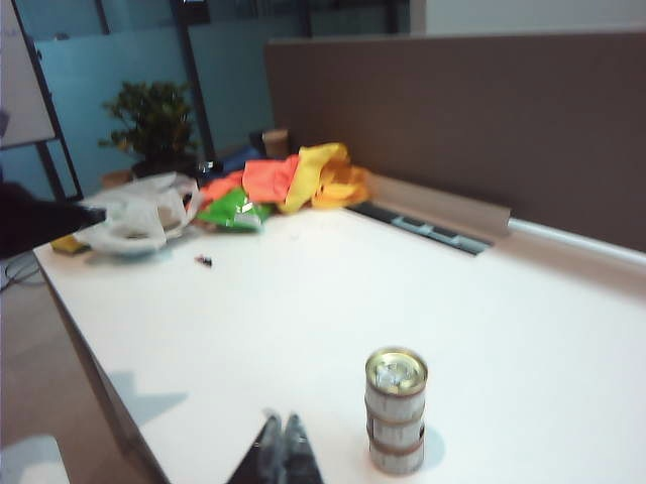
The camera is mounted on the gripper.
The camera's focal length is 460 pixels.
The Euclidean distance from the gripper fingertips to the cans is 31.8cm.
